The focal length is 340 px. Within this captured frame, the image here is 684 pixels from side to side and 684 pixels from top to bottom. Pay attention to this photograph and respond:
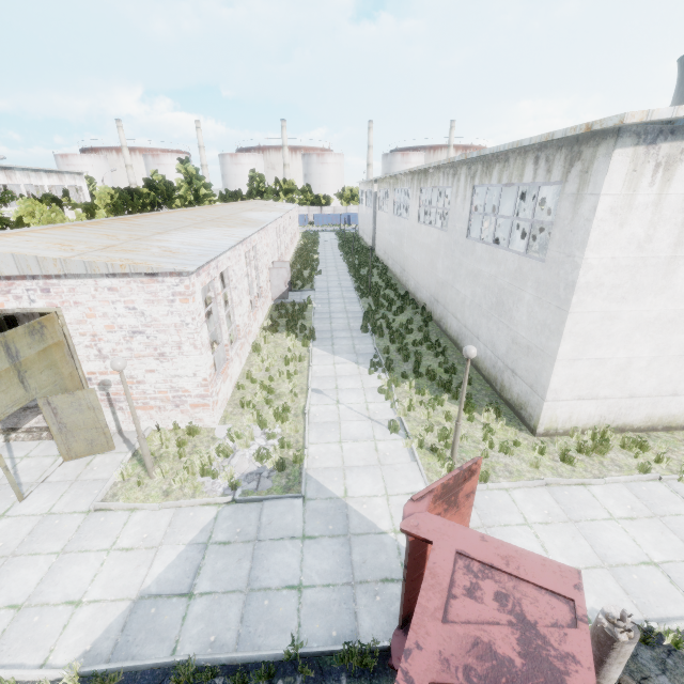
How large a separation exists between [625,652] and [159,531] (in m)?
8.32

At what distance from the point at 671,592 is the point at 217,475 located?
31.8ft

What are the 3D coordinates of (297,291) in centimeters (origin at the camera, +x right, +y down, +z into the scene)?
(-331, -379, 2555)

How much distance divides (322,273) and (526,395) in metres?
23.3

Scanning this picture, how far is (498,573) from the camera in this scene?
360 centimetres

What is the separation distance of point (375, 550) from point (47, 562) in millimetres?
6659

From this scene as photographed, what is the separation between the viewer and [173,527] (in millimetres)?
7621

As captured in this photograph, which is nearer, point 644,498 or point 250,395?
point 644,498

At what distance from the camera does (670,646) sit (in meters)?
5.56

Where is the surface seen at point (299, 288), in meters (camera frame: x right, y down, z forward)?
(-3.19, -4.08, 25.84)

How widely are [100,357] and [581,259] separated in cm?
1288

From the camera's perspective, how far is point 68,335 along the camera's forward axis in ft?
30.7

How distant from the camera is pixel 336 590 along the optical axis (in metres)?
6.39

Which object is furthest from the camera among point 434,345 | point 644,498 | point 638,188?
point 434,345

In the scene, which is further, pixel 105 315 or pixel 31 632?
pixel 105 315

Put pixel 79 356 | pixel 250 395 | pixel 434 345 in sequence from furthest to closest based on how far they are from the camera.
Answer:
1. pixel 434 345
2. pixel 250 395
3. pixel 79 356

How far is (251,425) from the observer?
10.9 meters

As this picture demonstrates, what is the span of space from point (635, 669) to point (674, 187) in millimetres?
9259

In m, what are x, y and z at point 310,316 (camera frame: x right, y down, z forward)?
(-1.87, -1.49, 20.33)

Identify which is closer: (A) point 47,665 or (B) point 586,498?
(A) point 47,665

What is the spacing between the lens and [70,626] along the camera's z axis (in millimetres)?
5891

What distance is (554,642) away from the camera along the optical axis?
119 inches

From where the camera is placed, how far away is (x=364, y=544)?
7.21 meters
